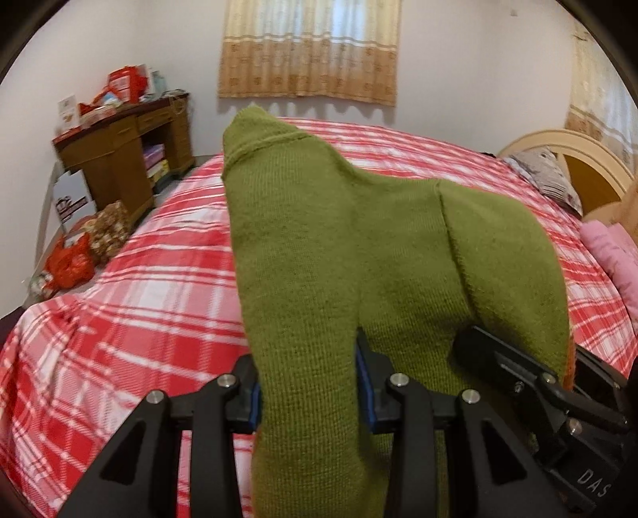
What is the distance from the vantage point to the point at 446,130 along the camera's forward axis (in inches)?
72.71

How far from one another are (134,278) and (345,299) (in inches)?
9.92

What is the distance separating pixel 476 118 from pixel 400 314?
2756 millimetres

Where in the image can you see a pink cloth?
[614, 255]

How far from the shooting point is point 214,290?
22.7cm

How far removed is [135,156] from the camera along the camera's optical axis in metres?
1.154

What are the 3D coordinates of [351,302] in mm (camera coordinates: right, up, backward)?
(17, -13, -104)

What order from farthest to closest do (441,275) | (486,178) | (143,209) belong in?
(143,209)
(486,178)
(441,275)

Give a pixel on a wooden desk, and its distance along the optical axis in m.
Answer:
[120, 159], 1.019 m

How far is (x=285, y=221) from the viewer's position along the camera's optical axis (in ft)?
0.350

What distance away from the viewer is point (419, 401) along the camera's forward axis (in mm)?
64

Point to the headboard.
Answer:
[566, 144]

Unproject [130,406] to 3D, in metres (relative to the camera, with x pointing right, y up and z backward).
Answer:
(-0.144, -0.108, -0.132)

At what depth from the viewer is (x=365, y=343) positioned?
0.100m

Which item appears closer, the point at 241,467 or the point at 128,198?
the point at 241,467

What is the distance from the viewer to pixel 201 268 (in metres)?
0.248

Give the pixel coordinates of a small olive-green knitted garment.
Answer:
[359,247]

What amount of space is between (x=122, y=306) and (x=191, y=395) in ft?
0.660

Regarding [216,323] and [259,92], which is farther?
[259,92]

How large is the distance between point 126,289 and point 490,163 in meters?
1.528

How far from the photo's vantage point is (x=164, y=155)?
5.500 ft
